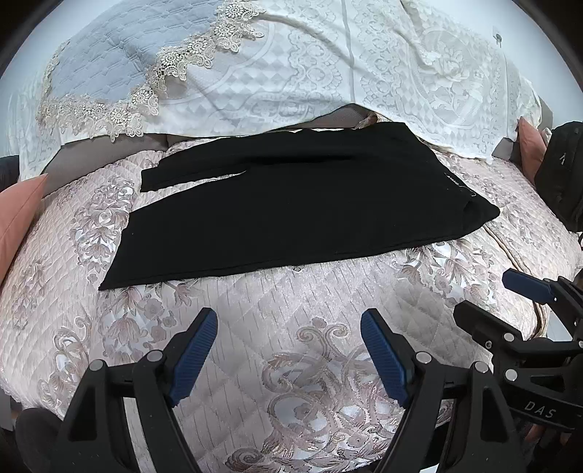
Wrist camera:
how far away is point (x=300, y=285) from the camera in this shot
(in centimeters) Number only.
20.2
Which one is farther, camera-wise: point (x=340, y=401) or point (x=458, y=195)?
point (x=458, y=195)
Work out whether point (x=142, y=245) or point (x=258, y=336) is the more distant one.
point (x=142, y=245)
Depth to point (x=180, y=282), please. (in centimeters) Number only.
20.5
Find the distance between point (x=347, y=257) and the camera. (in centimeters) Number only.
22.2
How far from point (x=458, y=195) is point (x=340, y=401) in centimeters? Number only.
35.5
